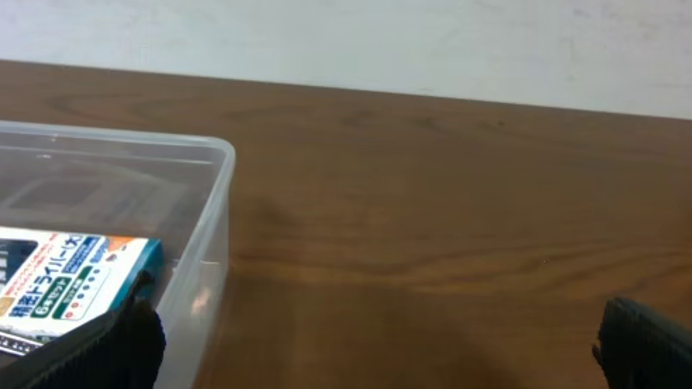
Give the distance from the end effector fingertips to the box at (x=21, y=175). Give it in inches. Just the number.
12.0

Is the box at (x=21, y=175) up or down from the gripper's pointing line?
down

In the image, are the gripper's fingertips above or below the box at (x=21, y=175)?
below

